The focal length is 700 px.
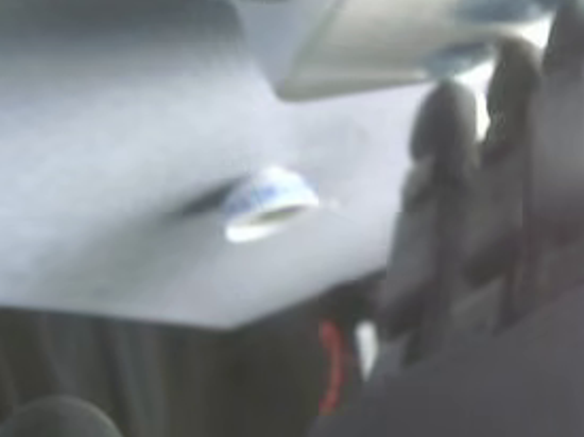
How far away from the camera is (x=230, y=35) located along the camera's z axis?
0.196m

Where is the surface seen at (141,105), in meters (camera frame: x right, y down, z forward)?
(-0.044, -0.034, 0.221)

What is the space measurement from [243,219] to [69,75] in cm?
13.8

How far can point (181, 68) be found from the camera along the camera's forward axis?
0.207 metres

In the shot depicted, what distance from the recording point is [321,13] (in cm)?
13.3

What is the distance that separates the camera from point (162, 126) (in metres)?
0.241

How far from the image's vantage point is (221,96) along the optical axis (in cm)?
23.2

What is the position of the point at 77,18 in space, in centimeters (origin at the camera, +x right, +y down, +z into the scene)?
(-4.7, -4.5, 16.9)

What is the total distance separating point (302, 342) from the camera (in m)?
0.801

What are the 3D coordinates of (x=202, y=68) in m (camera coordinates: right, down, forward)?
(-0.025, -0.043, 0.211)

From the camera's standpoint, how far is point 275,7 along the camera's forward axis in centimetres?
14.4

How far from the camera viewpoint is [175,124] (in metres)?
0.242

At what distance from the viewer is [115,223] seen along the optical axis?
0.318 meters
